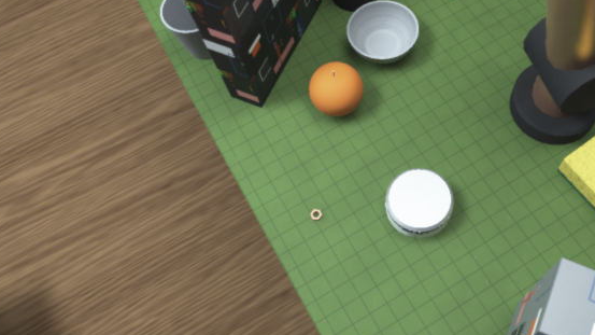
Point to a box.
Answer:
(572, 324)

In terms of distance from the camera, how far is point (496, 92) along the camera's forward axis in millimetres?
805

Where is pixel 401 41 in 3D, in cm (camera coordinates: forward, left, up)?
(85.6, -15.5, 18.7)

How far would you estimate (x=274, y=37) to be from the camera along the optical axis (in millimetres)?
802

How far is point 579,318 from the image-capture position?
479 millimetres

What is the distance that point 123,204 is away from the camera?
66.43 inches

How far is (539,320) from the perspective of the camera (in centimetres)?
49.6

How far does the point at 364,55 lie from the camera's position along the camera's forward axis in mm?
814

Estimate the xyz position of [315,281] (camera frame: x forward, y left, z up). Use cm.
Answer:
(73.6, -2.4, -14.2)

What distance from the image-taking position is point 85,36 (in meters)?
1.952

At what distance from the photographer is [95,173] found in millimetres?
1739
